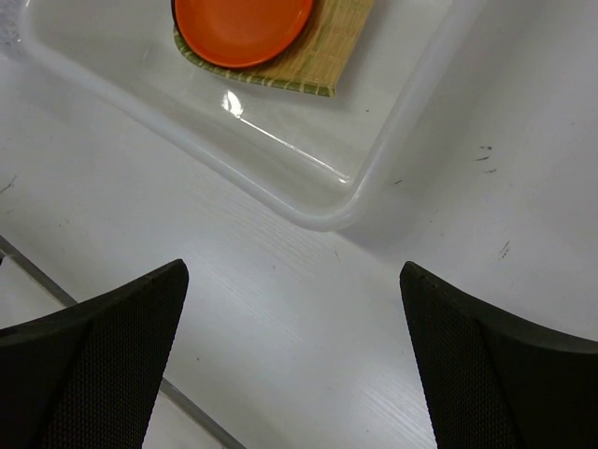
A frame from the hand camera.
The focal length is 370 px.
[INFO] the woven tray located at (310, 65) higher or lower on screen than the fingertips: higher
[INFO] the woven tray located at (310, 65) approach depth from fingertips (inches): 10.5
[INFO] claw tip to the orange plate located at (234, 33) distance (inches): 12.7
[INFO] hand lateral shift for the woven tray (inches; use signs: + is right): +0.3
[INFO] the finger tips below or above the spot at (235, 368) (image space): above
